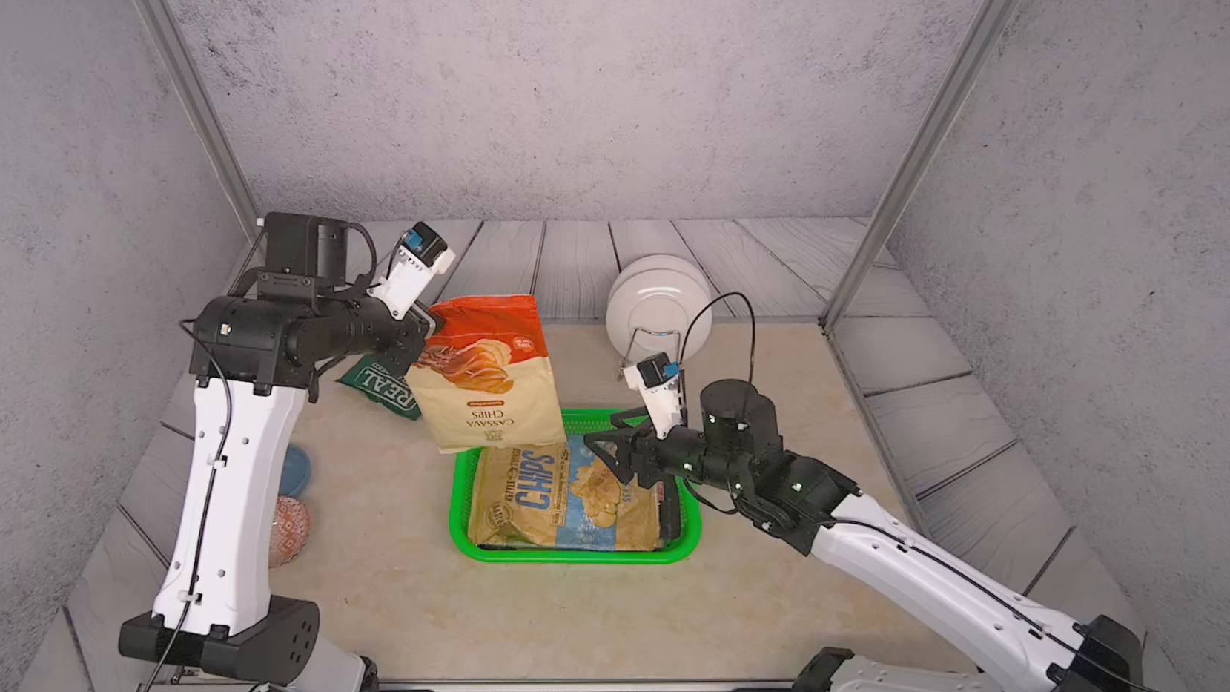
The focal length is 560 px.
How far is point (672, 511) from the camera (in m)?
0.850
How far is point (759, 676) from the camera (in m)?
0.786
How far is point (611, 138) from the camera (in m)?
0.956
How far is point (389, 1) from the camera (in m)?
0.803
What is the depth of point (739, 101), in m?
0.910
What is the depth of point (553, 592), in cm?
86.5
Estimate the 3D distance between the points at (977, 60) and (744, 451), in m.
0.751
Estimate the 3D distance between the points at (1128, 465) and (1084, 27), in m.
0.531
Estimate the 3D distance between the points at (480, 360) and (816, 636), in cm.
63.7
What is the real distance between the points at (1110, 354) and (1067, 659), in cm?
45.4
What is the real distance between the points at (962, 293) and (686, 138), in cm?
50.4
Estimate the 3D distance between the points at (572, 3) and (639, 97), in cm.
17.5
